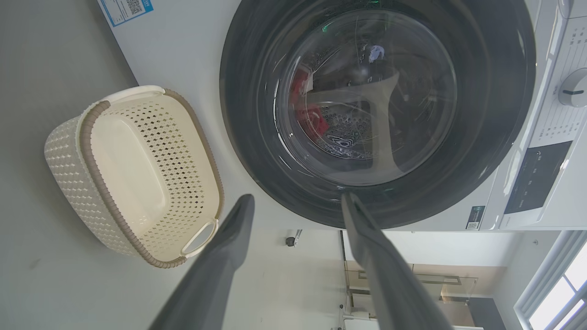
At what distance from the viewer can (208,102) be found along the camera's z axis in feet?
1.408

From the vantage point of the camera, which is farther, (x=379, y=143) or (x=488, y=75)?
(x=379, y=143)

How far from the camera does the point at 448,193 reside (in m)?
0.364

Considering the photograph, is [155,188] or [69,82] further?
[155,188]

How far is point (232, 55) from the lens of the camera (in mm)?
351

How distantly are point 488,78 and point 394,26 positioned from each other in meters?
0.156

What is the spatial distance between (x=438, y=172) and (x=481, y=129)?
0.290 ft

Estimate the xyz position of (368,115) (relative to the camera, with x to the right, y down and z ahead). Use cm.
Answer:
(14.2, -11.5, 42.6)

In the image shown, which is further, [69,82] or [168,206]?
[168,206]

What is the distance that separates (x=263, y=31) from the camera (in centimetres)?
33.9

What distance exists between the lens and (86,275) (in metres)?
0.392

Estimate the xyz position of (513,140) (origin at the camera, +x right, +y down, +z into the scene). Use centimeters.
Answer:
(32.2, -5.0, 31.4)

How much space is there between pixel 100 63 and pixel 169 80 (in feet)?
0.410

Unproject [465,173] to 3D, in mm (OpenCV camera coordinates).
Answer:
(270, -3, 345)

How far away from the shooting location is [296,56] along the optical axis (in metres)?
0.390

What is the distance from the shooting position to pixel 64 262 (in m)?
0.355

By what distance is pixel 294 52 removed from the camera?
38.3 centimetres

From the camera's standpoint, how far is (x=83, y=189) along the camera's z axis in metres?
0.277

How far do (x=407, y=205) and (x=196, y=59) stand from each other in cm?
46.9

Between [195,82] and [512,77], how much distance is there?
50.1 centimetres

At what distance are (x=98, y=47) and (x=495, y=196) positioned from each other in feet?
2.532
